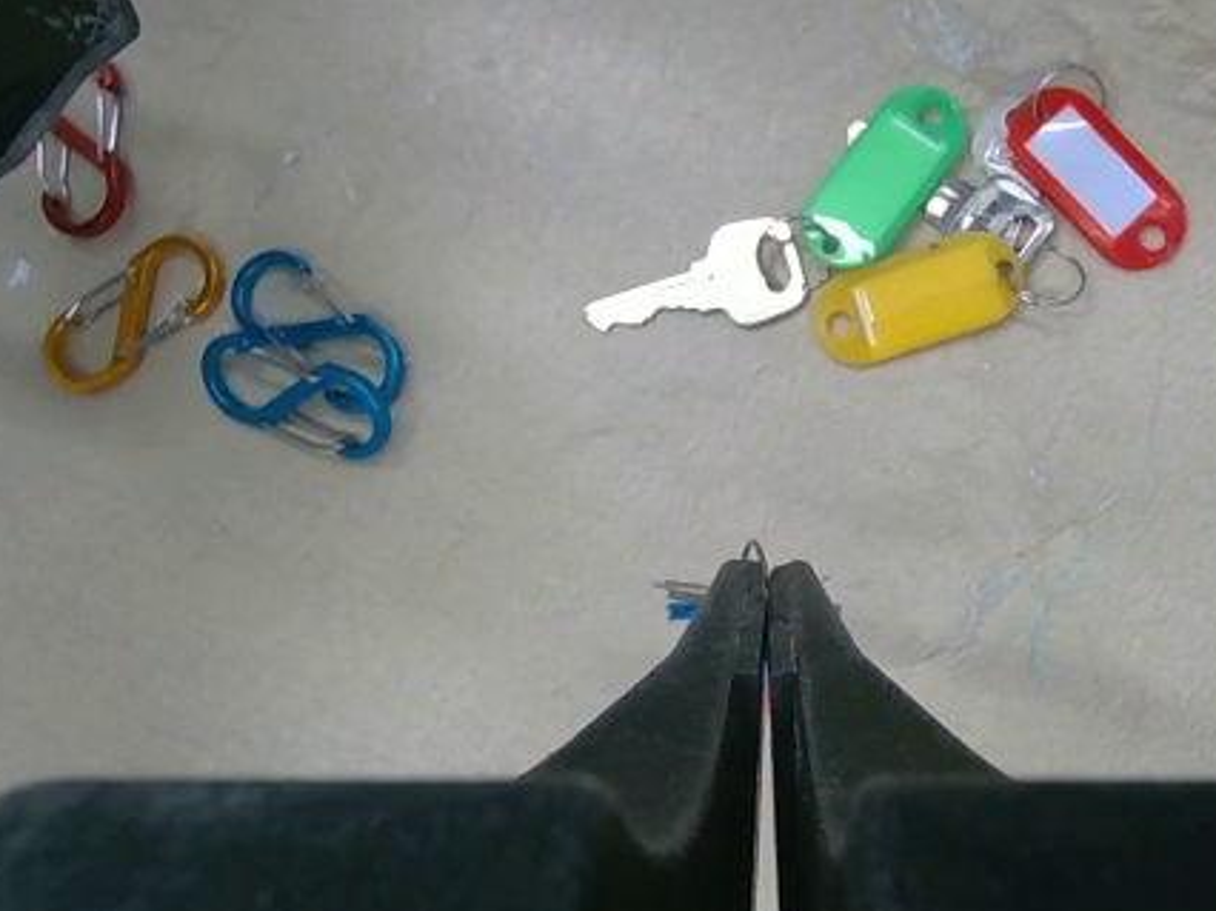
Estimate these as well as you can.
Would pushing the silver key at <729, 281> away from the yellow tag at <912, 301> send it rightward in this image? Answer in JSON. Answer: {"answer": "no"}
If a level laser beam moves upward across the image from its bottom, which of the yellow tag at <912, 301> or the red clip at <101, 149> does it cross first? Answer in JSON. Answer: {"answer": "the yellow tag"}
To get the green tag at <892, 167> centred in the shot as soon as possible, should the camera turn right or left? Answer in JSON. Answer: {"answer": "right"}
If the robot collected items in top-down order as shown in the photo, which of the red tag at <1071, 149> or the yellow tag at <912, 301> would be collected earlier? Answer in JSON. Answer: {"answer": "the red tag"}
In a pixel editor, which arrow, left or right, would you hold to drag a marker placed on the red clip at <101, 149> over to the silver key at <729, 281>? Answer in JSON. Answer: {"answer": "right"}
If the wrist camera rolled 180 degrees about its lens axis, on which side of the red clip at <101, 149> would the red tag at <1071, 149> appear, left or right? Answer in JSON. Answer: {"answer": "left"}
